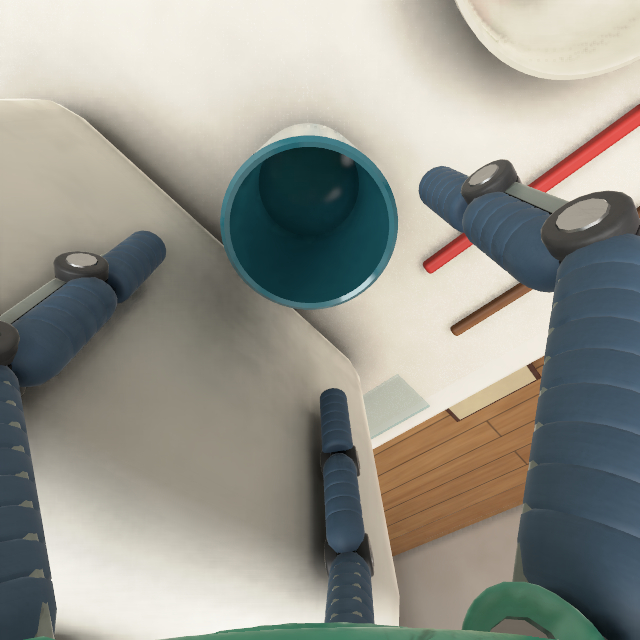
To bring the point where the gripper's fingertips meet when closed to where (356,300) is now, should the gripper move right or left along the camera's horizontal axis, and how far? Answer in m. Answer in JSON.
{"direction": "right", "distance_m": 0.037}

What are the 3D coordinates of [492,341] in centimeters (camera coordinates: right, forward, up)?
(16.0, 32.2, -2.0)

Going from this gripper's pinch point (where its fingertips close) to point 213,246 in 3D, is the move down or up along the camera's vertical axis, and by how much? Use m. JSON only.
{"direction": "up", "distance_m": 0.035}

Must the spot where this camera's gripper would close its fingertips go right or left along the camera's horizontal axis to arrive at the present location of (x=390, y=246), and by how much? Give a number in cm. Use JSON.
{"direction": "right", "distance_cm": 3.9}

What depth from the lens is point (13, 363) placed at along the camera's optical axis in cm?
8.1

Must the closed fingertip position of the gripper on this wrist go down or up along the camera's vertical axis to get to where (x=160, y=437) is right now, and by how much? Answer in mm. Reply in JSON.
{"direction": "down", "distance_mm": 54}

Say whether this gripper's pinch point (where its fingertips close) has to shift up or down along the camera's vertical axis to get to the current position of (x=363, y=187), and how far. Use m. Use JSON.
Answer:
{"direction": "up", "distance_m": 0.069}

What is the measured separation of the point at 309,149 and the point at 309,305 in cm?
11.2

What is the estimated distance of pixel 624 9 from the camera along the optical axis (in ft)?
0.588

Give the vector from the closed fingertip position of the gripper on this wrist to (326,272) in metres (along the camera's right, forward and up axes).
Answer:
(0.010, 0.037, 0.014)

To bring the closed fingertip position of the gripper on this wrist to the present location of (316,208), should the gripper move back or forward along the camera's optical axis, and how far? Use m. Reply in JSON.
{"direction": "forward", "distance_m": 0.078}

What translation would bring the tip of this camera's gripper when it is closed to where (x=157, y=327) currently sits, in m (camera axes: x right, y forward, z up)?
(-0.062, -0.019, -0.017)

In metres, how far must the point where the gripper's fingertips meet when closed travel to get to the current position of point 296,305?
0.014

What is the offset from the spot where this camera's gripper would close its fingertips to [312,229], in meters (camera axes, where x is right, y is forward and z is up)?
(0.001, 0.086, 0.052)

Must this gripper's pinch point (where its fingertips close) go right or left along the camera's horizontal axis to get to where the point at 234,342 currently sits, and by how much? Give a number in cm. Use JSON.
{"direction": "left", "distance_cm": 3.9}

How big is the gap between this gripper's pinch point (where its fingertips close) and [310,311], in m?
0.132

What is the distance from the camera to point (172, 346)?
14.8cm

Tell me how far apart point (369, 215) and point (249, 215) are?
69 millimetres

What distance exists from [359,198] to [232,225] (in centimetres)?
10.6

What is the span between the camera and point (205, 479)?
0.122 m
